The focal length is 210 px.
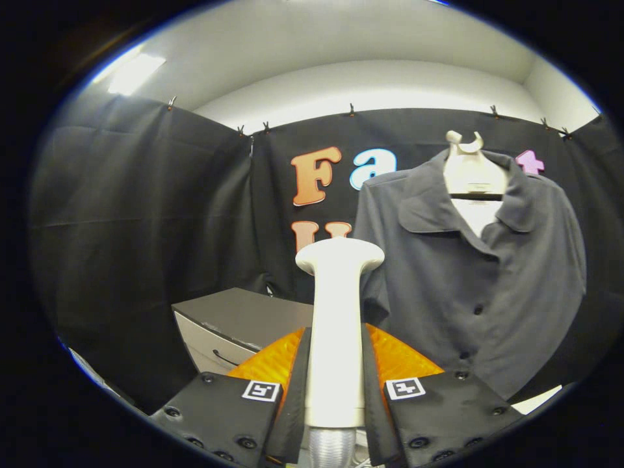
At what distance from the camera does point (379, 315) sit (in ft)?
0.933

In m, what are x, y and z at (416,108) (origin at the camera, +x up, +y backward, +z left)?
(0.835, -0.894, -0.565)

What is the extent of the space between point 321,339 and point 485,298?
0.287 metres

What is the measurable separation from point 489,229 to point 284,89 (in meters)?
2.197

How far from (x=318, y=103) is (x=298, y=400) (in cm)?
196.4

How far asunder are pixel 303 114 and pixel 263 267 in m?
1.436

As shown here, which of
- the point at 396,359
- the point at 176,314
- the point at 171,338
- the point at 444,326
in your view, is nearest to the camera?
the point at 396,359

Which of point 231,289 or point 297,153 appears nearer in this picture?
point 231,289

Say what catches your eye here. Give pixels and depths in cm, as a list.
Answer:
- steamer (338, 324): 11.4 cm

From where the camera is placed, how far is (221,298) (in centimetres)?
69.3

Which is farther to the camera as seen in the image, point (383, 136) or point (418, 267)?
point (383, 136)

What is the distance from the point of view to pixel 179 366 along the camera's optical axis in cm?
70.5

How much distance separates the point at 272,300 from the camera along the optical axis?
701 mm

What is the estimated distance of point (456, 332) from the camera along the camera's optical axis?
0.238 meters

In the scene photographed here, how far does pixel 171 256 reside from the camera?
80.1 cm

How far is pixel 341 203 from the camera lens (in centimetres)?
101.9

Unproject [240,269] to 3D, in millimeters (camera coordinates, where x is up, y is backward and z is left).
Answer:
(-224, -1143, 410)

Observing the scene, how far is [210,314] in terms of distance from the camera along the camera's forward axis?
1.802 ft
